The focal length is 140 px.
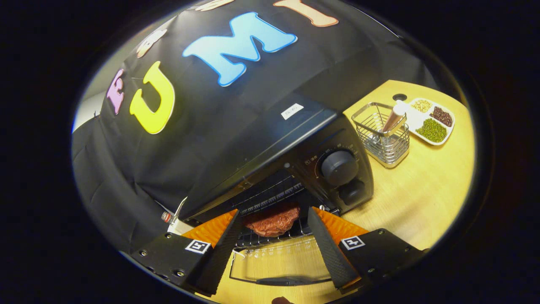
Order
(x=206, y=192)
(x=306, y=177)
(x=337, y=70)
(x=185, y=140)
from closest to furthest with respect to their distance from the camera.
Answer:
1. (x=306, y=177)
2. (x=206, y=192)
3. (x=337, y=70)
4. (x=185, y=140)

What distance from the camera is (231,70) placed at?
1.168ft

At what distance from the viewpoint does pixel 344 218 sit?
0.19 metres

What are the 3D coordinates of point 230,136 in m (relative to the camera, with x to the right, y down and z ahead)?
(-0.151, -0.077, 0.474)

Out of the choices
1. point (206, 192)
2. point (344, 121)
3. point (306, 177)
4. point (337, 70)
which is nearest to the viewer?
point (344, 121)

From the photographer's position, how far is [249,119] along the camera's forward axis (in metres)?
0.45

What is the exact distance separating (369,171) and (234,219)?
16.6cm

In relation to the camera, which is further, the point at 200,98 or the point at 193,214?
the point at 200,98

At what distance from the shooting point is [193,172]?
567 millimetres

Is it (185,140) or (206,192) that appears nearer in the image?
(206,192)

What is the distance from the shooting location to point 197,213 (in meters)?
0.16

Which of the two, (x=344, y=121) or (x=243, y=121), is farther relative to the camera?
(x=243, y=121)

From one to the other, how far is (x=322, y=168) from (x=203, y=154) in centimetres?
51.0

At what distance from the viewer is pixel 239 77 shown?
0.37 meters

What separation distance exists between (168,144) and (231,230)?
0.57 m

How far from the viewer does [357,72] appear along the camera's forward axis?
0.32 m

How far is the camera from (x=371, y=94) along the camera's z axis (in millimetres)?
356

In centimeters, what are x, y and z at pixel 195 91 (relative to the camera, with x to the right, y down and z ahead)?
(-26.5, -25.1, 37.0)

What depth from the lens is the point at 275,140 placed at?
0.432ft

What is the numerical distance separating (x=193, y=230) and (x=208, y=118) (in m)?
0.44

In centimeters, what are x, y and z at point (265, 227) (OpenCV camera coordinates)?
(-1.1, 13.3, 19.0)

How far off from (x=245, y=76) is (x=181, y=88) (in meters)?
0.24

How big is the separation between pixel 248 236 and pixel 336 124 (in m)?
0.26
